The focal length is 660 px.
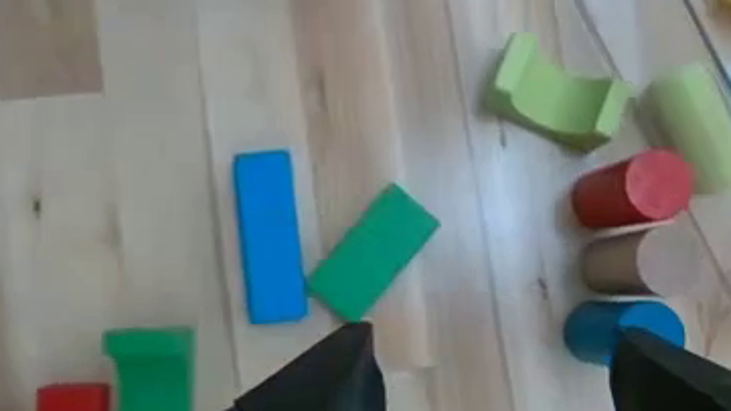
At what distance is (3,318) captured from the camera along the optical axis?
0.970ft

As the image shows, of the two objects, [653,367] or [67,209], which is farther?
[67,209]

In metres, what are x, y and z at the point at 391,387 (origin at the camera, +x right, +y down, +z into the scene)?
(0.013, 0.084, 0.298)

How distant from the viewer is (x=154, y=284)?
30.0 cm

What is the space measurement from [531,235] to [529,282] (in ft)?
0.074

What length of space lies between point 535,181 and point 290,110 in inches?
4.80

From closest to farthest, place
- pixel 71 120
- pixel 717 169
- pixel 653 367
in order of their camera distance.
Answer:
pixel 653 367
pixel 717 169
pixel 71 120

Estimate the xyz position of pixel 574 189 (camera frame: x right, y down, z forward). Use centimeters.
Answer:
(10.2, -0.8, 31.1)

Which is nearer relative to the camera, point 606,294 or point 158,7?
point 606,294

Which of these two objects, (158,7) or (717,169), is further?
(158,7)

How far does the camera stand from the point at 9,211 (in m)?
0.302

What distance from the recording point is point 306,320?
30.0cm

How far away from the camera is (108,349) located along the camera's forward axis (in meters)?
0.270

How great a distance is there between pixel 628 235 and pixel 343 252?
123 millimetres

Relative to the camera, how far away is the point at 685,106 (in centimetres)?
29.2

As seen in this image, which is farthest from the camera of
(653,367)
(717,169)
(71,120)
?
(71,120)

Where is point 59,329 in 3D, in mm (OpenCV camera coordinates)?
(-132, 54, 296)

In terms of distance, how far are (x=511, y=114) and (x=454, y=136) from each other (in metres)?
0.029

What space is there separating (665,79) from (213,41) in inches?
8.35

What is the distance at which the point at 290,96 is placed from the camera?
12.38 inches

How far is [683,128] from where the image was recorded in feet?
0.964

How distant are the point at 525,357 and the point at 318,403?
0.810 ft

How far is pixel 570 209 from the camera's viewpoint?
31.2 centimetres
